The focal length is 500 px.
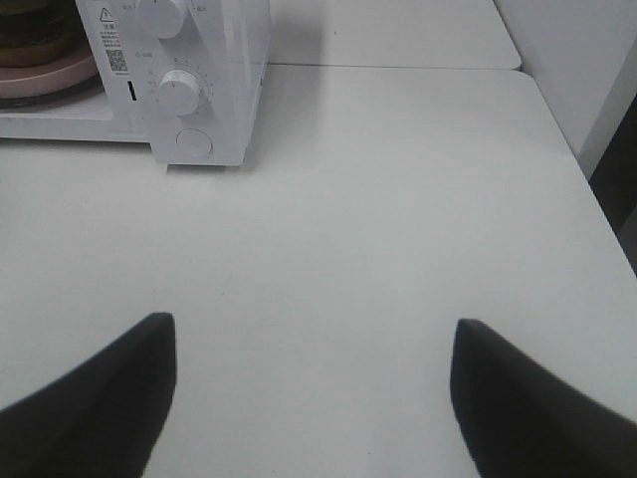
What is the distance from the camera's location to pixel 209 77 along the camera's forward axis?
1.475 feet

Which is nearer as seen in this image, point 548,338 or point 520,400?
point 520,400

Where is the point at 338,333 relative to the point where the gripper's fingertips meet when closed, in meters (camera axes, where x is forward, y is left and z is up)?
(0.283, -0.016, -0.060)

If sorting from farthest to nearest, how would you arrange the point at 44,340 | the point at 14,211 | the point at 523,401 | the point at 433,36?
the point at 433,36
the point at 14,211
the point at 44,340
the point at 523,401

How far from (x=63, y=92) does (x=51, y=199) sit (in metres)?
0.130

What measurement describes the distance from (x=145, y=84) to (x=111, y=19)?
0.197ft

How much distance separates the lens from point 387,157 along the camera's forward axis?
1.841 feet

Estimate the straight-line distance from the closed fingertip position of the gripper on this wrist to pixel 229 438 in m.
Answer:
0.261

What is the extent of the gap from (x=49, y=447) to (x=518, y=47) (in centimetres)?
81.8

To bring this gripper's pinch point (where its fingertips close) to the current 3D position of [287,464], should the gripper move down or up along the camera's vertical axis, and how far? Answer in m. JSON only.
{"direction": "down", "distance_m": 0.131}

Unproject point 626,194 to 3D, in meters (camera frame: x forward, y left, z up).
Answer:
(0.573, -0.351, 0.030)

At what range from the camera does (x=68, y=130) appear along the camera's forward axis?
0.535 meters

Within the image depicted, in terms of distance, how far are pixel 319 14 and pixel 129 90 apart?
44.6 centimetres

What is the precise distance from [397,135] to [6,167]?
0.433m

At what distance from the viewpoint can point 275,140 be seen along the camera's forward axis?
580 mm

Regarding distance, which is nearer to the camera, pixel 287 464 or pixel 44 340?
pixel 287 464

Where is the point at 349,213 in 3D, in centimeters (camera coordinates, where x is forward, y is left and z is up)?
(49.8, -3.1, 0.8)

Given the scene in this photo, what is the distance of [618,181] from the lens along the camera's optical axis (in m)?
0.577

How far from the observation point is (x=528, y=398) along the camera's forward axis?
0.091 m

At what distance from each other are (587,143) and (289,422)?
1.456 feet

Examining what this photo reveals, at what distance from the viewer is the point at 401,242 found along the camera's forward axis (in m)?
0.472

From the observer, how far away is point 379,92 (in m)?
0.656

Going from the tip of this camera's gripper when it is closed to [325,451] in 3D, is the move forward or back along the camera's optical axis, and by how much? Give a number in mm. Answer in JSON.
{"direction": "forward", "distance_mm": 220}

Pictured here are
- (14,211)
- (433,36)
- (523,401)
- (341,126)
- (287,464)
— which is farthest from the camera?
(433,36)

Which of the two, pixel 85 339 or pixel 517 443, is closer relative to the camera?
pixel 517 443

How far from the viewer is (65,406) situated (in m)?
0.070

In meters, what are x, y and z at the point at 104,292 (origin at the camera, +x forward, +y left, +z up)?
(0.428, 0.183, -0.061)
